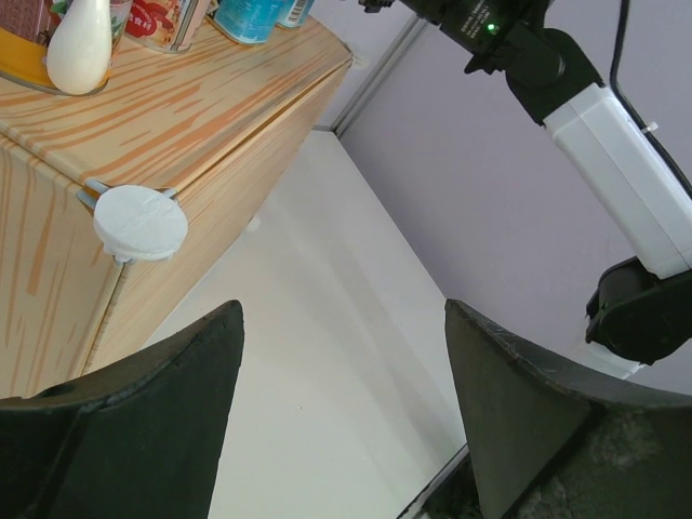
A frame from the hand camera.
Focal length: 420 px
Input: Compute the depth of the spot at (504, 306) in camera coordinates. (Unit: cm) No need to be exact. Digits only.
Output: 88
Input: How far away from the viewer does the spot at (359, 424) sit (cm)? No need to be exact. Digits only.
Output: 58
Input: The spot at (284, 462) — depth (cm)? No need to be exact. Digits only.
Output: 49
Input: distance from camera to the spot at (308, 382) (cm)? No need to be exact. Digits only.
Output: 57
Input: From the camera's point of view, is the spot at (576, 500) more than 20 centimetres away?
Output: no
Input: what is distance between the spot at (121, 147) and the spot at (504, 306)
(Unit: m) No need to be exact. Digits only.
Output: 0.82
